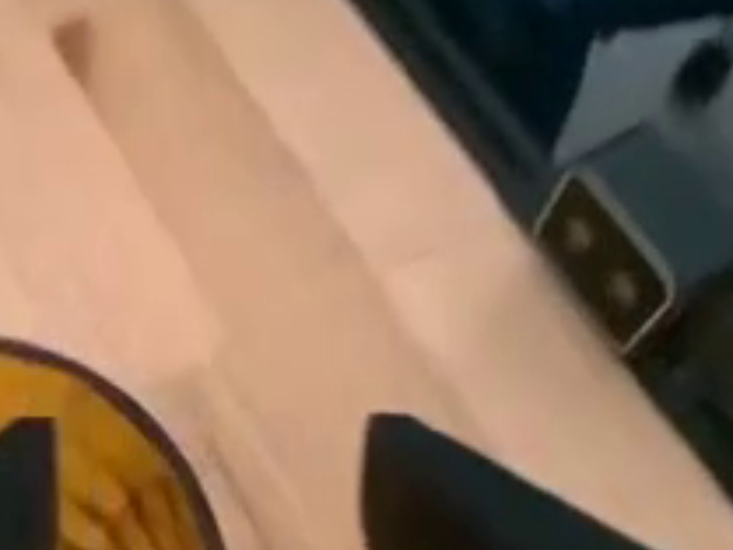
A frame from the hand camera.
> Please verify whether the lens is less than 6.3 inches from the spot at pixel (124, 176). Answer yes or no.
no
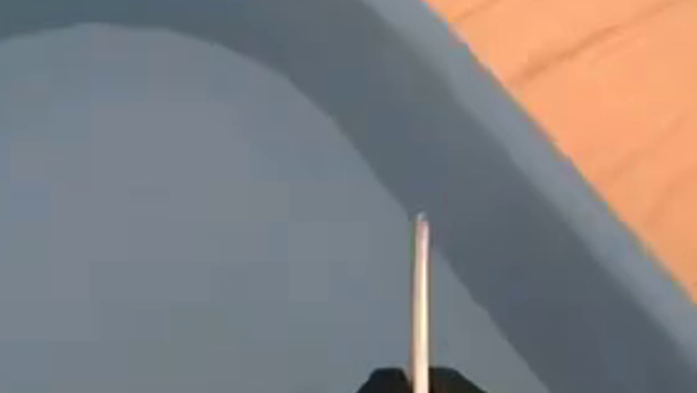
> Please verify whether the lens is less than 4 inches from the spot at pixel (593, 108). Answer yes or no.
no
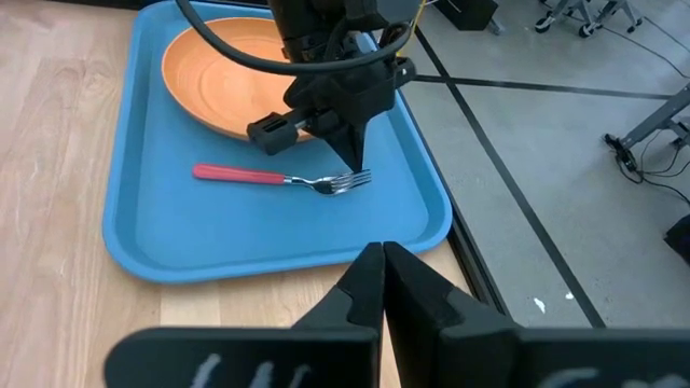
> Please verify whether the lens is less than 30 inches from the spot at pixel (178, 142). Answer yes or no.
yes
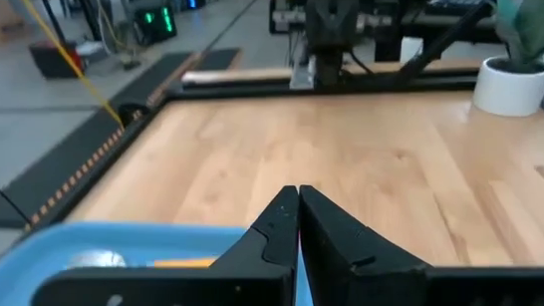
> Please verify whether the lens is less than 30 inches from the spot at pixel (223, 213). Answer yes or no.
yes
